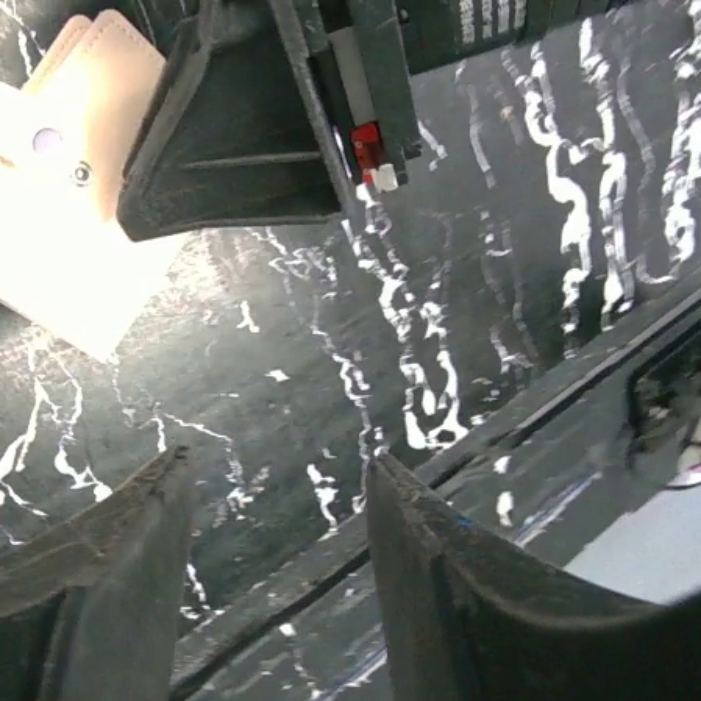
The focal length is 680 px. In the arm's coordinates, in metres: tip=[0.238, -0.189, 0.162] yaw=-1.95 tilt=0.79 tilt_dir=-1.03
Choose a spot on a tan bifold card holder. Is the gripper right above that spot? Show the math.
Tan bifold card holder: pixel (25, 234)
Going straight down, the gripper lands at: (98, 345)
Error right in the image ≈ -0.024 m
Error up in the image ≈ 0.043 m
Image right, in the arm's axes = (cos(yaw), sin(yaw)) = (cos(-1.95), sin(-1.95)) = (-0.370, -0.929)
Image up, in the arm's axes = (-sin(yaw), cos(yaw)) = (0.929, -0.370)
Move = error right × image right + error up × image up = -0.024 × (-0.370, -0.929) + 0.043 × (0.929, -0.370) = (0.049, 0.006) m
Target = tip + move = (0.238, -0.189) + (0.049, 0.006) = (0.287, -0.183) m
Distance to move = √(0.049² + 0.006²) = 0.049 m
Lined up (within 0.02 m)? 0.049 ≥ 0.02, so no
